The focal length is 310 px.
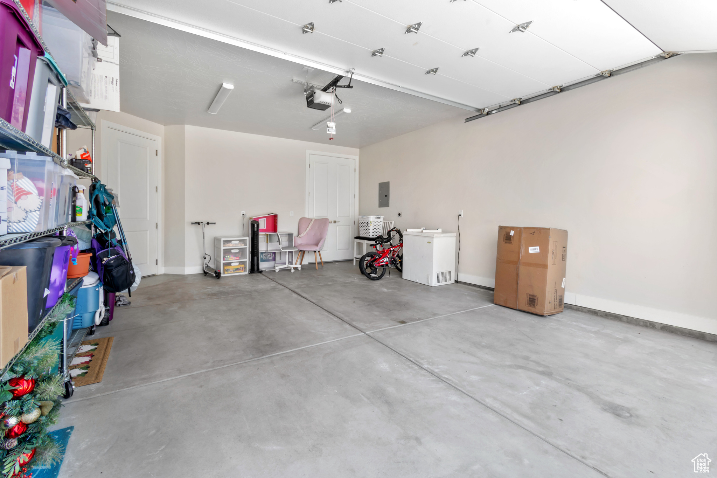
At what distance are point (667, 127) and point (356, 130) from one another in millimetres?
4272

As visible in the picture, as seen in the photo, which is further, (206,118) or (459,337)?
(206,118)

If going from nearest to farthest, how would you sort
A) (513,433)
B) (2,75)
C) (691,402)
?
(2,75) → (513,433) → (691,402)

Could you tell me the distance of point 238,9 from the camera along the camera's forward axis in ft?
7.75

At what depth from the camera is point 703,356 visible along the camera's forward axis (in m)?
2.49

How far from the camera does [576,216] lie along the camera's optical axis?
369cm

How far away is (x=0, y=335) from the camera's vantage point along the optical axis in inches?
31.2

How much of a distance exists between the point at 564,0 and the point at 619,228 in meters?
2.36

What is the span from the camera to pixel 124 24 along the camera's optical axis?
2594 millimetres

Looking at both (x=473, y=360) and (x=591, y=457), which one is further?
(x=473, y=360)

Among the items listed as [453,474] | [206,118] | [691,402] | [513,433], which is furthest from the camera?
[206,118]

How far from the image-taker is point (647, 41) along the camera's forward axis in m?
2.71

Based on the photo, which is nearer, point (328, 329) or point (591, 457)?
point (591, 457)

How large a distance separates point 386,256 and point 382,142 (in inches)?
108

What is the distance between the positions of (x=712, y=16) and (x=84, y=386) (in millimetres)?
4838

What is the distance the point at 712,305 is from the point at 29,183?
4772 millimetres

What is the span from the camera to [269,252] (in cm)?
629

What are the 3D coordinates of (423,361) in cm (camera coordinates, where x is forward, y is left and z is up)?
(235, -49, -92)

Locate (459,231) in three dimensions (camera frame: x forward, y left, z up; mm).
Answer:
(5141, -1659, 127)

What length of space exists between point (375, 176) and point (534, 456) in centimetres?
610

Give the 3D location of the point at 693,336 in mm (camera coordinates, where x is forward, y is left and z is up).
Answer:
(2898, -3108, -901)

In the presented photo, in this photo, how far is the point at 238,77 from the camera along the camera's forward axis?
11.9ft

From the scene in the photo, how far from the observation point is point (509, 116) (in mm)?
4391
